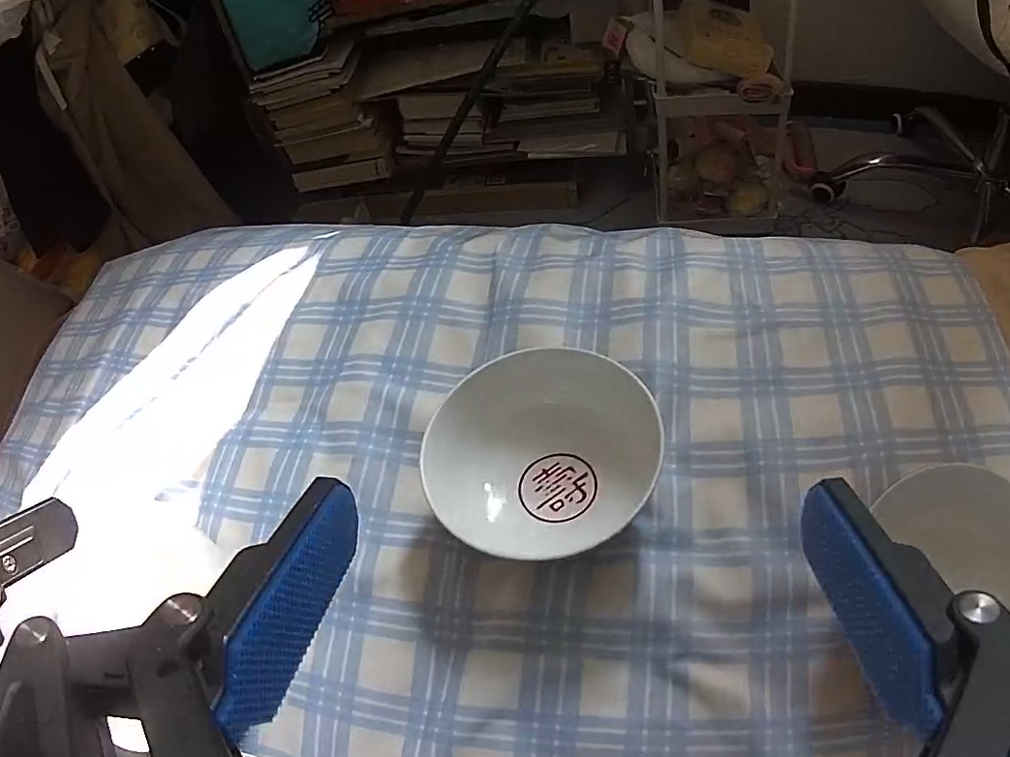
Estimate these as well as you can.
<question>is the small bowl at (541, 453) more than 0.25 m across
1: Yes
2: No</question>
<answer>2</answer>
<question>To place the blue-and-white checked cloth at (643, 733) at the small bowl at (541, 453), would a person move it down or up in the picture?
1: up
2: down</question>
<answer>1</answer>
